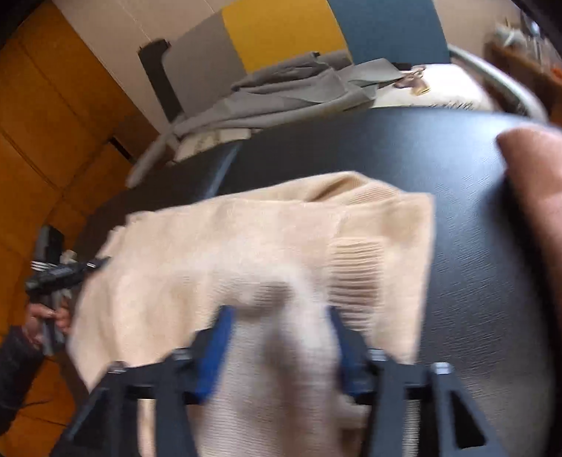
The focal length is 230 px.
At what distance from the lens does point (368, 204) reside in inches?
6.30

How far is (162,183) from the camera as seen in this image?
42.1 cm

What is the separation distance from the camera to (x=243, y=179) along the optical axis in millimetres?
294

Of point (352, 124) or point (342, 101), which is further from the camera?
point (342, 101)

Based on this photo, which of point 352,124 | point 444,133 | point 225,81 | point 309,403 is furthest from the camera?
point 225,81

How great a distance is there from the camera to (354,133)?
261 millimetres

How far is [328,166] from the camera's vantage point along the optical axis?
0.791ft

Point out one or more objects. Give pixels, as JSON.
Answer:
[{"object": "sweater", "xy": [241, 243]}, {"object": "pinkish cloth", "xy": [544, 213]}]

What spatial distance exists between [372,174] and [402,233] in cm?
9.3

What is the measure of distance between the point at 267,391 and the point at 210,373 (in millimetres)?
49

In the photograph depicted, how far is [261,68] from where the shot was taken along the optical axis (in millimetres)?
690

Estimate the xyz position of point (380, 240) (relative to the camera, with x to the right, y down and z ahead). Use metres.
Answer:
(0.063, 0.006, 0.134)

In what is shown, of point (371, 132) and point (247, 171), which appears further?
point (247, 171)

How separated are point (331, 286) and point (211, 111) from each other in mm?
826

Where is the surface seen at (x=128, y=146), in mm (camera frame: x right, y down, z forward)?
(-917, -525, 1099)

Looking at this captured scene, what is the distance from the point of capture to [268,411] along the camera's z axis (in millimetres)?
90

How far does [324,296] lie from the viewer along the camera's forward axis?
0.125 metres

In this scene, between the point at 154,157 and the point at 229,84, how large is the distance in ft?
1.386
